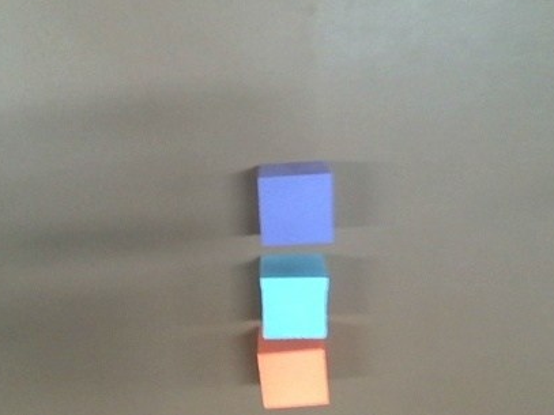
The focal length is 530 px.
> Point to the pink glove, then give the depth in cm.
no pink glove in this image
> Point to a blue block.
(296, 297)
> Quick one: is the orange block at (293, 374) under 2.6 cm wide? (yes/no)
no
> At which pixel can you see the purple block, and how far away, in cm?
(296, 204), 44 cm
